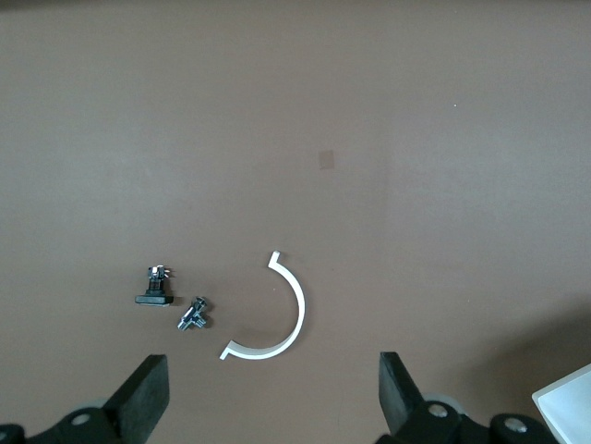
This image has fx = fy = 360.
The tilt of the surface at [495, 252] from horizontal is 0 deg.
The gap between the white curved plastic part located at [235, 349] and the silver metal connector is 4.7 cm.
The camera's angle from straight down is 6 deg.
